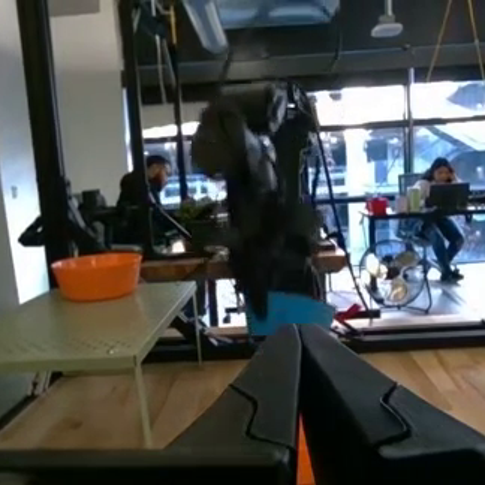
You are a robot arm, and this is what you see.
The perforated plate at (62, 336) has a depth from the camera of 47.4 cm.
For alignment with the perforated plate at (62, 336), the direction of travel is left.
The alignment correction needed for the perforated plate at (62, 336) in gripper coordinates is 20.5 cm left and 17.3 cm down.
